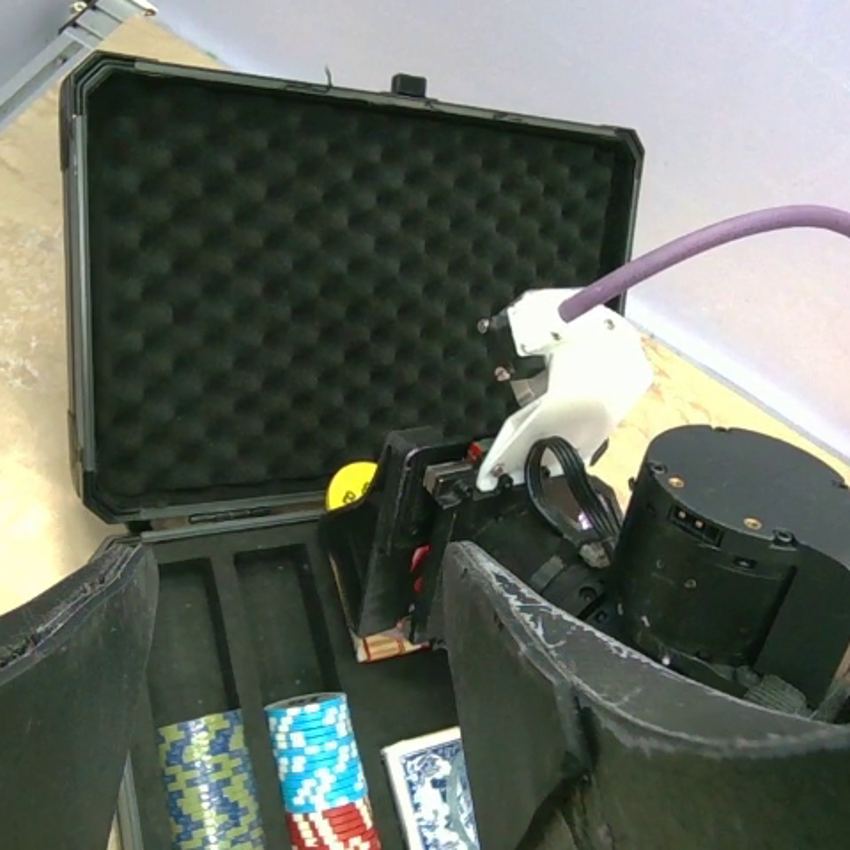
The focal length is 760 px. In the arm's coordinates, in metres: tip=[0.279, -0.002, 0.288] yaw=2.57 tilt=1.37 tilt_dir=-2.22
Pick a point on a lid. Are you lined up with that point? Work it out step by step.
Lid: at (312, 222)
Spot straight below the gripper: (106, 743)
Offset right in the image ≈ 0.050 m
Offset up in the image ≈ 0.242 m
Image right, in the arm's axes = (cos(yaw), sin(yaw)) = (cos(2.57), sin(2.57)) = (-0.841, 0.541)
Image up, in the arm's axes = (-sin(yaw), cos(yaw)) = (-0.541, -0.841)
Move = offset right × image right + offset up × image up = 0.050 × (-0.841, 0.541) + 0.242 × (-0.541, -0.841) = (-0.173, -0.176) m
Target = tip + move = (0.279, -0.002) + (-0.173, -0.176) = (0.106, -0.178) m
Distance to move = √((-0.173)² + (-0.176)²) = 0.247 m
Lined up (within 0.02 m)? 0.247 ≥ 0.02, so no
